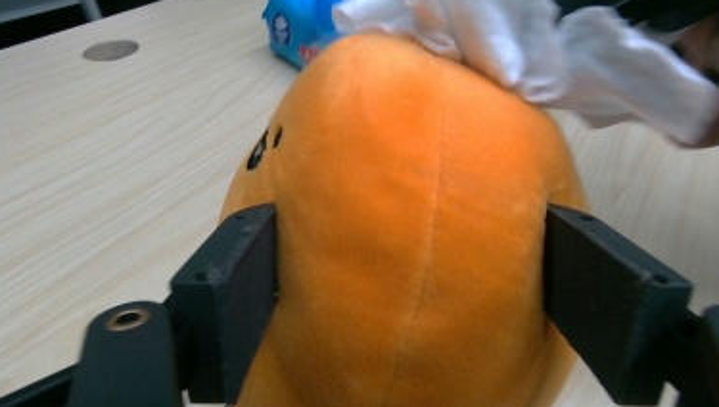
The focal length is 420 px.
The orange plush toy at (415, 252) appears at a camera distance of 8.0 cm.
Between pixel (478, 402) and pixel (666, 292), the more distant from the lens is pixel (478, 402).
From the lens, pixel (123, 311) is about 6.4 cm away.
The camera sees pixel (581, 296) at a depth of 7.8 cm.
